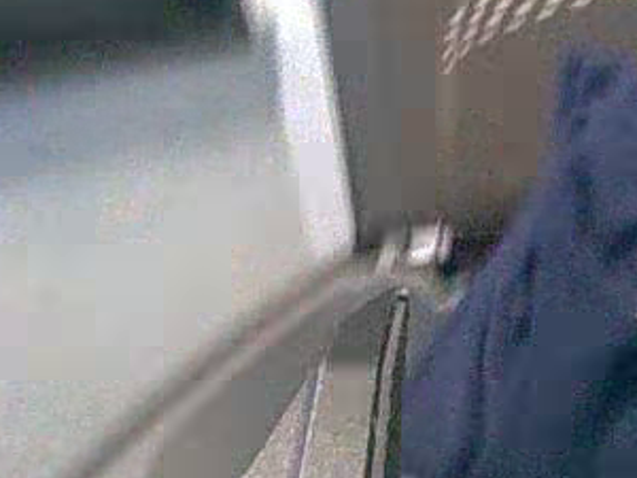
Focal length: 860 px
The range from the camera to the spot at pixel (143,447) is 0.387 metres.
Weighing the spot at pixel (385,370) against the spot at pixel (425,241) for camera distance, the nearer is the spot at pixel (385,370).
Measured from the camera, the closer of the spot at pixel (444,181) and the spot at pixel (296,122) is the spot at pixel (444,181).
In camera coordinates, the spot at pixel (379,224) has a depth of 0.552 metres.
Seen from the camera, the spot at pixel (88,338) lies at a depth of 0.589 metres.
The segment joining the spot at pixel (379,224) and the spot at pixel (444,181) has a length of 0.056 metres.
